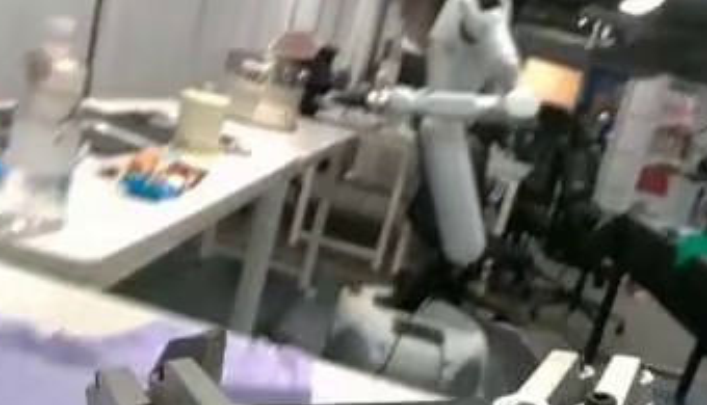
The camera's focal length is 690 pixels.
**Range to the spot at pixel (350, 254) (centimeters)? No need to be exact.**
I'd say 390 cm.

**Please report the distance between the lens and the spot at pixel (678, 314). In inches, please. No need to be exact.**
93 in or so.

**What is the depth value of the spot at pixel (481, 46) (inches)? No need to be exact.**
It's about 79 in away.

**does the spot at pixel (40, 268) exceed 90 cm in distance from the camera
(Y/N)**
N

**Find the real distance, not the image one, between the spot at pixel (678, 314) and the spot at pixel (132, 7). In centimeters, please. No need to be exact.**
Roughly 267 cm.

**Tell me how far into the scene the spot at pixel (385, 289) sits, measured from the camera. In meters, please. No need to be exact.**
Looks like 2.51 m.

